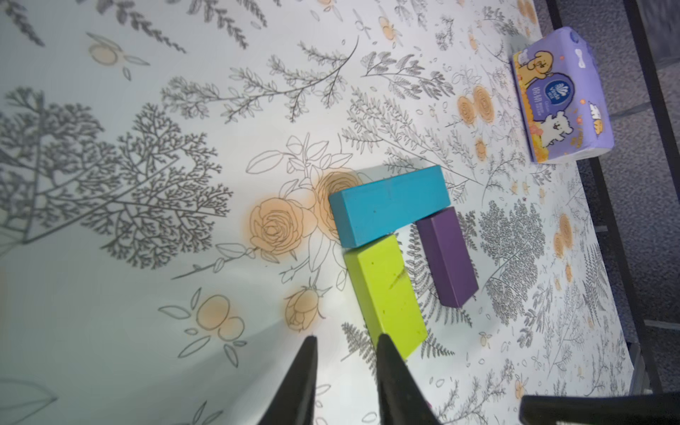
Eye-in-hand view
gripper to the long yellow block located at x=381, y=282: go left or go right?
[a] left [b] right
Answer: [b] right
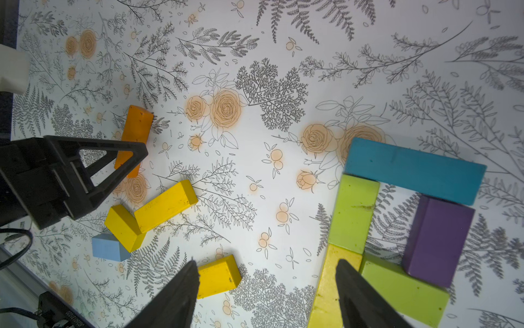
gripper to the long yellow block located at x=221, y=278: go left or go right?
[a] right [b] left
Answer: [b] left
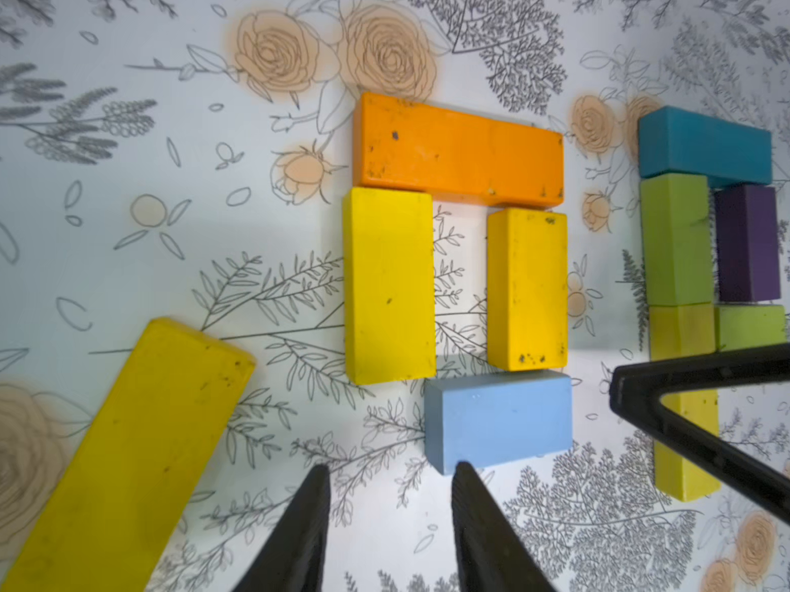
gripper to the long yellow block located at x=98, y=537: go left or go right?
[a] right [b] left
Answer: [b] left
